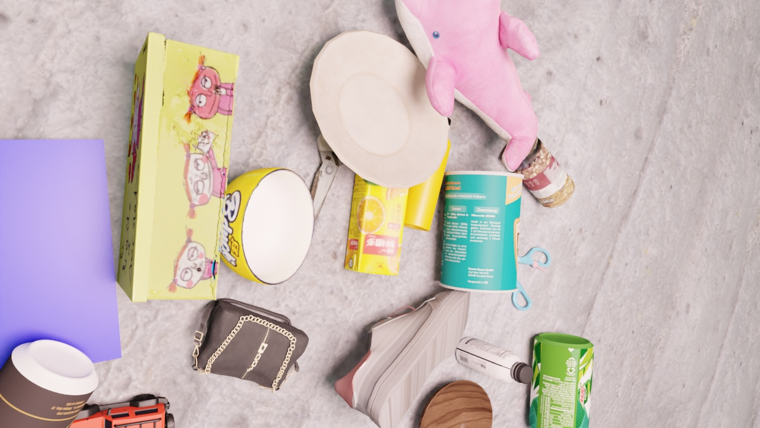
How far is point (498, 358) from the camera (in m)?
0.683
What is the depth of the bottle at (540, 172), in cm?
77.2
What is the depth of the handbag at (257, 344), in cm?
58.2
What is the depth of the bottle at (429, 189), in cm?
68.4
